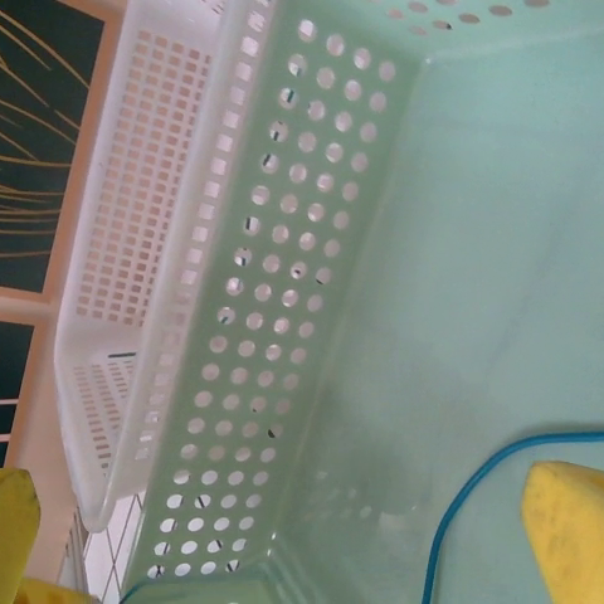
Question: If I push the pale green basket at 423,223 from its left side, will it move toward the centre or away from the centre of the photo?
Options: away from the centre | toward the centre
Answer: away from the centre

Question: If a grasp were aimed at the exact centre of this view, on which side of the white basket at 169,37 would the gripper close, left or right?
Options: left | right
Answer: right

